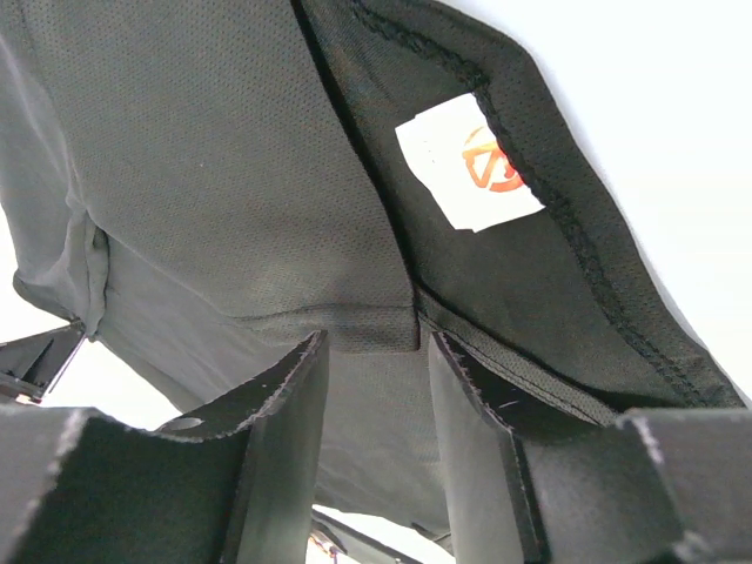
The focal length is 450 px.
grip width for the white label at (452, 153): 3.3cm
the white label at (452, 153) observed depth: 10.9cm
